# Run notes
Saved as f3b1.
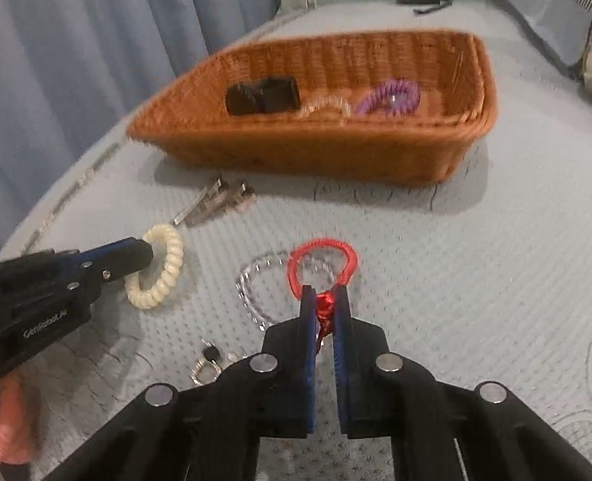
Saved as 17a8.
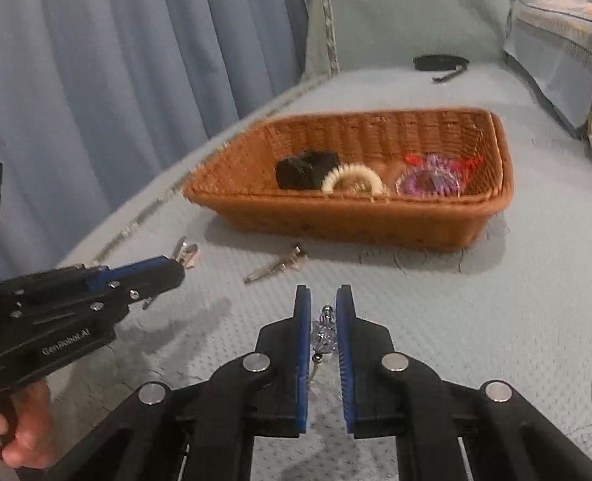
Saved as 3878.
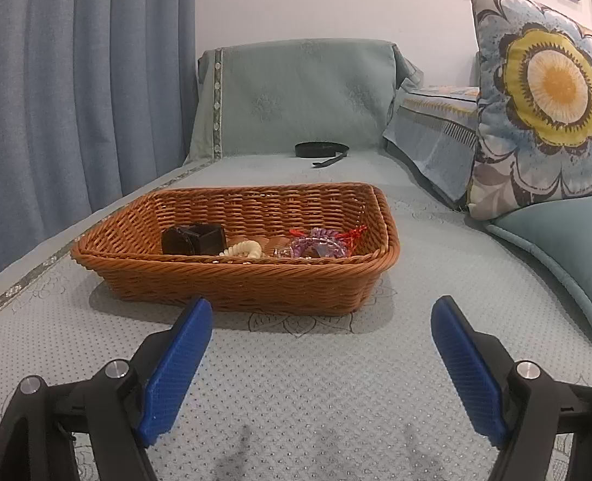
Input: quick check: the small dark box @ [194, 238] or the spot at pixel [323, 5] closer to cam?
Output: the small dark box @ [194, 238]
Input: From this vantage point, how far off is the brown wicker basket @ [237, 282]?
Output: roughly 24.6 centimeters
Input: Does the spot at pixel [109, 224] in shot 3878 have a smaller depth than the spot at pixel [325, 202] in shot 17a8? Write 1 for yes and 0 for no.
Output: 0
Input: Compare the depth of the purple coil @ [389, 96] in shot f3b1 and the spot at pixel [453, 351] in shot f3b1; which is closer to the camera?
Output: the spot at pixel [453, 351] in shot f3b1
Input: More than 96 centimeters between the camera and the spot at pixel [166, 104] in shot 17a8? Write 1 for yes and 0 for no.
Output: 0
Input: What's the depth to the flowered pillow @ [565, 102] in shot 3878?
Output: roughly 30.7 centimeters
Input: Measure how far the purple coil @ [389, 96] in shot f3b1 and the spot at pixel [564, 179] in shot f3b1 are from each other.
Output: roughly 15.4 centimeters
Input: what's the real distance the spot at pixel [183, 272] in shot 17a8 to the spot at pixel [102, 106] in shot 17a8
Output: roughly 56.3 centimeters
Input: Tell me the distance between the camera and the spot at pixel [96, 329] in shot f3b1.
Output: roughly 19.8 centimeters
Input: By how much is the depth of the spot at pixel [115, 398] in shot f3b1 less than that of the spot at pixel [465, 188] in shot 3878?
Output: 34.4 centimeters
